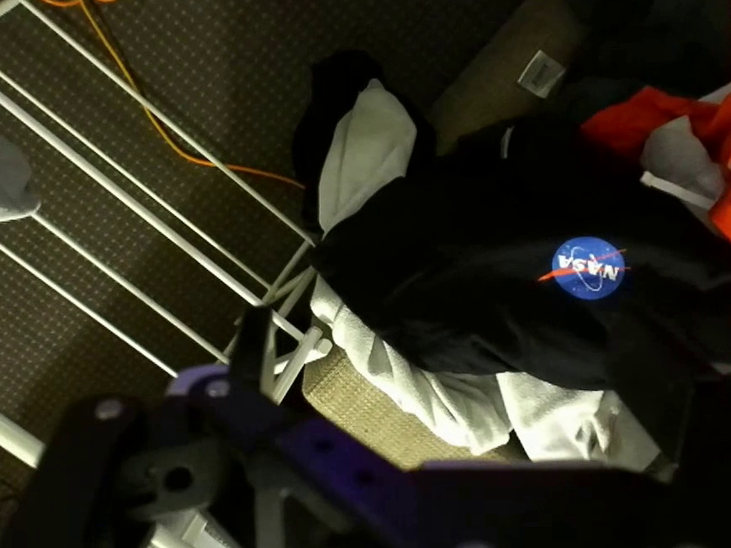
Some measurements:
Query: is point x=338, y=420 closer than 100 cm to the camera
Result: yes
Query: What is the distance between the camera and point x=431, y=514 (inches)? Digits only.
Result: 3.0
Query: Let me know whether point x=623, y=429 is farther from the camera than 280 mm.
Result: yes
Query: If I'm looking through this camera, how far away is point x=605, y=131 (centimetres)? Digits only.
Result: 64.6
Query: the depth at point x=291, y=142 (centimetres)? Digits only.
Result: 126.1
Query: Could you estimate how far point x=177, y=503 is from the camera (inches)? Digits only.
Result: 4.4
